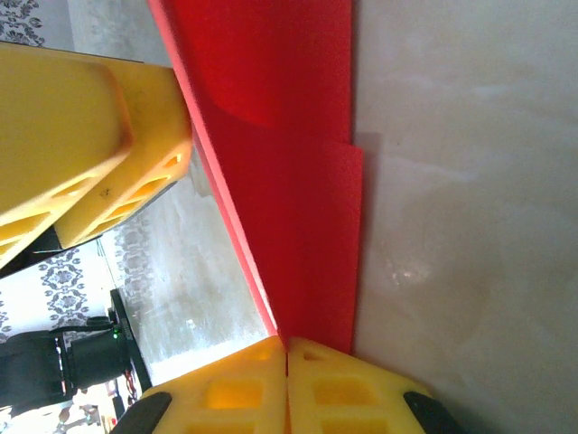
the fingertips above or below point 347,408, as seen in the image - above
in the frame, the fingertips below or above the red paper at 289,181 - below
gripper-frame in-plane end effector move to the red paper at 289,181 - 1 mm to the left / 47 mm up
